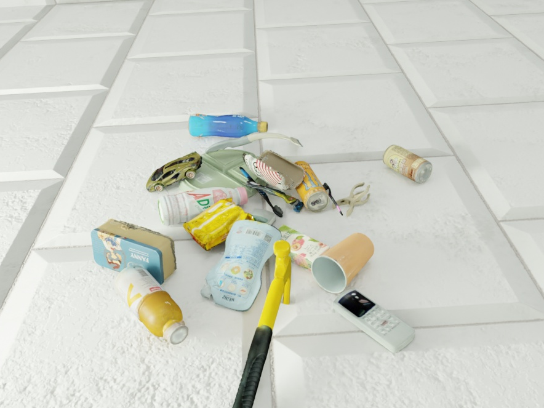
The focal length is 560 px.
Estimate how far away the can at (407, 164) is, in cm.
137.4
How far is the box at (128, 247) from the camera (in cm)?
111.1
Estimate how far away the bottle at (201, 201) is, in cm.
126.5
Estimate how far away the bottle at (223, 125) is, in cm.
157.5
